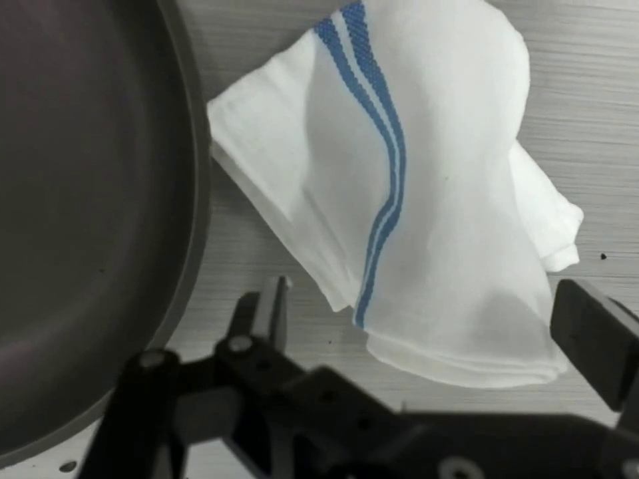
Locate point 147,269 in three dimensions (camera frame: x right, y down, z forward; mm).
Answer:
(-84, 15, 241)

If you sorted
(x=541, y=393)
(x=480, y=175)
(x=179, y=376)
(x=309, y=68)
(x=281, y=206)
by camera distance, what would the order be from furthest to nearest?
1. (x=541, y=393)
2. (x=281, y=206)
3. (x=309, y=68)
4. (x=480, y=175)
5. (x=179, y=376)

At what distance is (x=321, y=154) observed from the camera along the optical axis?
228 mm

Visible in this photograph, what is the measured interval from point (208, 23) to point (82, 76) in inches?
2.44

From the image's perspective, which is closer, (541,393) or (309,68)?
(309,68)

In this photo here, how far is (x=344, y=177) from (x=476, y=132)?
0.065m

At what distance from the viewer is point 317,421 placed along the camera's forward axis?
86 millimetres

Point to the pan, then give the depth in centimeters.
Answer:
[32,252], 24.9 centimeters

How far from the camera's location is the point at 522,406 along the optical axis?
30.7cm

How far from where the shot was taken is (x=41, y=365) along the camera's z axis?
25.7 centimetres

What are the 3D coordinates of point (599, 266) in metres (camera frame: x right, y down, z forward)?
(0.159, 0.015, 0.276)

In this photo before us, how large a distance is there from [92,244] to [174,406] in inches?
7.11

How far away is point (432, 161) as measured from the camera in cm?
18.6

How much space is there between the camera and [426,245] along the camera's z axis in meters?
0.185

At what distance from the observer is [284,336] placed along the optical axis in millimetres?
139

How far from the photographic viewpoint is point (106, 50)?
21.9cm

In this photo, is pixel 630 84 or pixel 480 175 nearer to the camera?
pixel 480 175

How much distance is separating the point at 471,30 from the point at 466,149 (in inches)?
1.75
